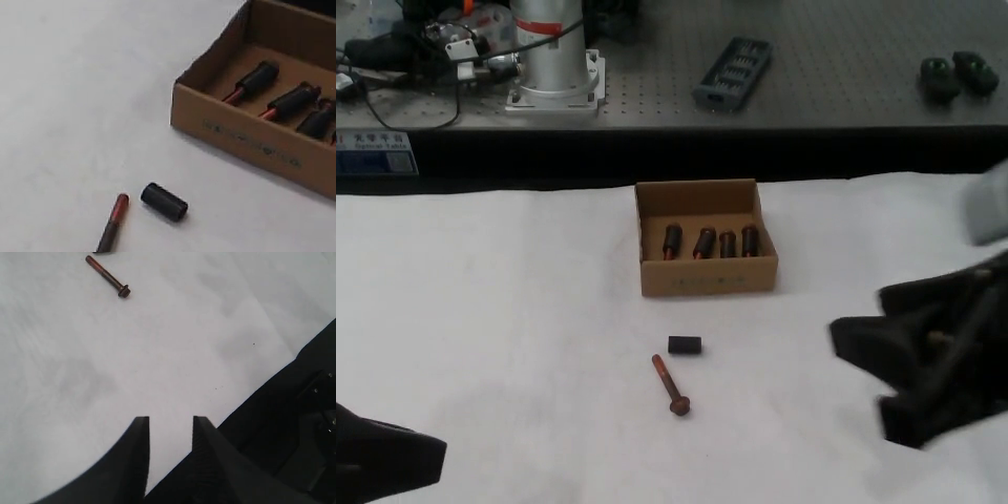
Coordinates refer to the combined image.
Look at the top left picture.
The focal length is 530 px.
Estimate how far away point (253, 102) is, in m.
0.466
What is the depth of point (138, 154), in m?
0.434
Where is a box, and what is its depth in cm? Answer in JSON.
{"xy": [263, 145], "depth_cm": 40.3}
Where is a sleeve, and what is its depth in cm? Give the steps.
Location: (164, 204)
Opposite edges: (143, 189), (184, 216)
Span in the image = √((184 - 143)² + (216 - 189)²) = 49 px
Real span ≈ 3.6 cm
Depth = focal length × real span / span in the image = 530 × 3.6 / 49 = 38.9 cm
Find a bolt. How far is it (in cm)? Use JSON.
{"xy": [108, 234], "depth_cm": 37.6}
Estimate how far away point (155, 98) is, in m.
0.473
